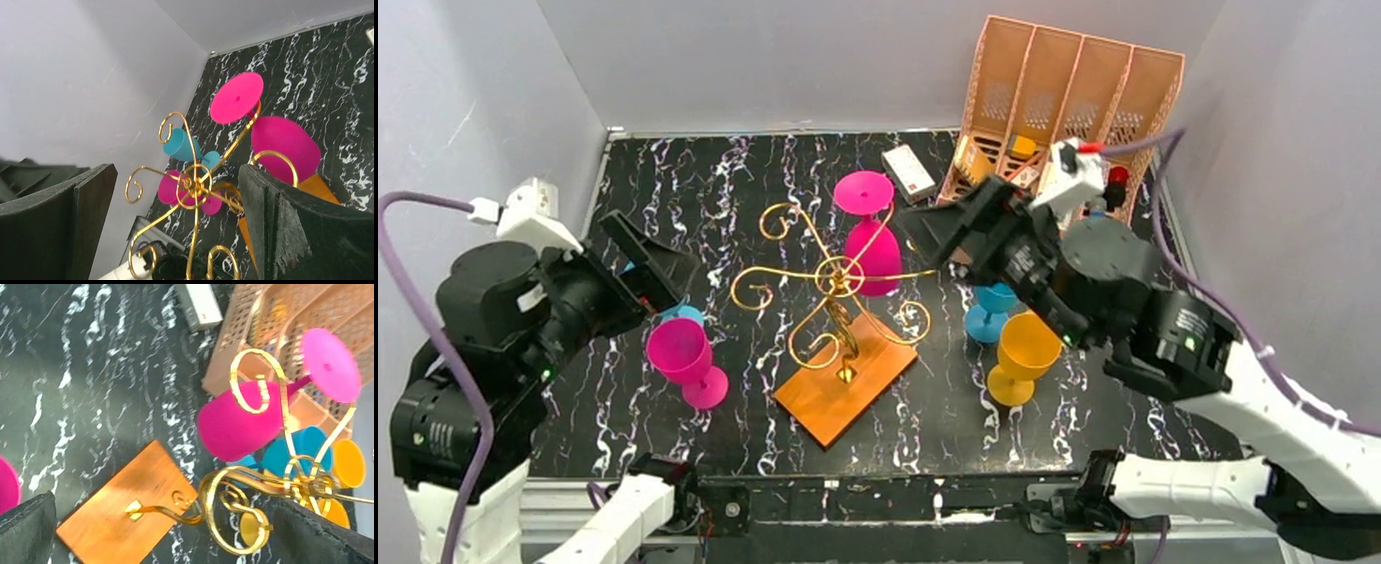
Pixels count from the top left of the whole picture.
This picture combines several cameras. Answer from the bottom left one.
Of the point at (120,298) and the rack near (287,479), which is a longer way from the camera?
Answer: point at (120,298)
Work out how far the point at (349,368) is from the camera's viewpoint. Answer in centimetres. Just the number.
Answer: 36.2
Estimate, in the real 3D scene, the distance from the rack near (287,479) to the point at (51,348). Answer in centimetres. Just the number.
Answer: 40.8
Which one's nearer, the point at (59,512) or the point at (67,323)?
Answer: point at (59,512)
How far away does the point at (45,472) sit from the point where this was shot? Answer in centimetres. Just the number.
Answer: 49.1
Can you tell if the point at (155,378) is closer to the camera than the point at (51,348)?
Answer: no
